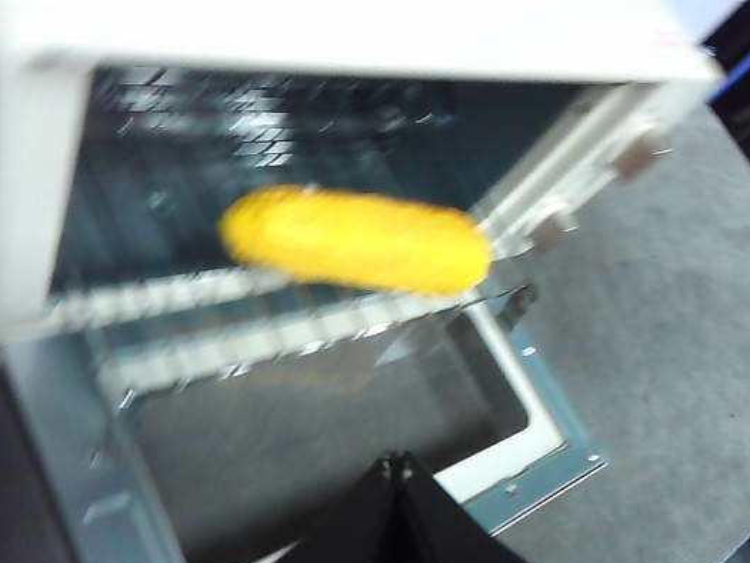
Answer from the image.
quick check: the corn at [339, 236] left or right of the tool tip Left
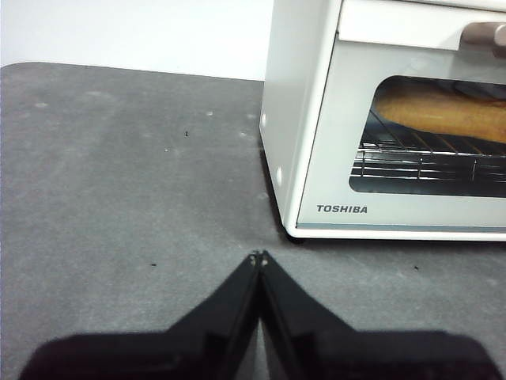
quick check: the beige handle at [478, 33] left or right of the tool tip Right
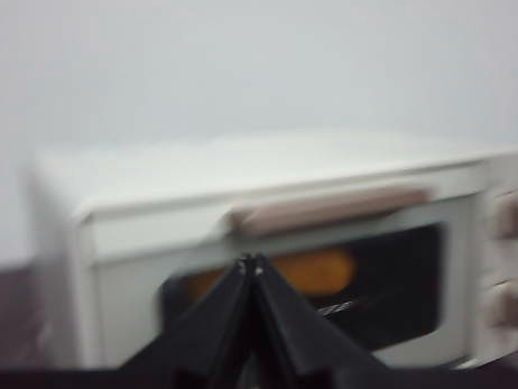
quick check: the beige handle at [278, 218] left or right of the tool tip Right
